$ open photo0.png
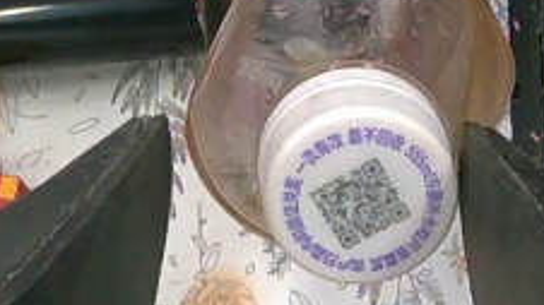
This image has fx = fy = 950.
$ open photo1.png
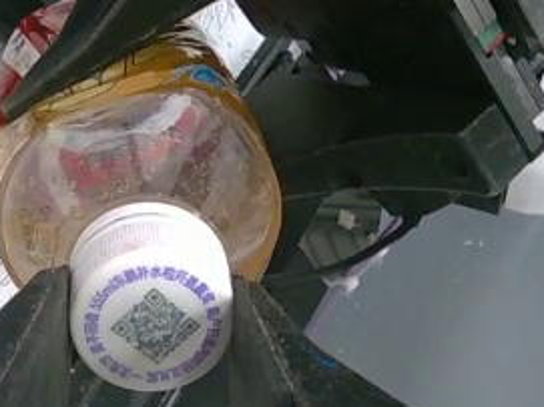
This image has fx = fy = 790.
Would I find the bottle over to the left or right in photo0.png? Right
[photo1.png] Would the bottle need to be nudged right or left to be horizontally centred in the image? Right
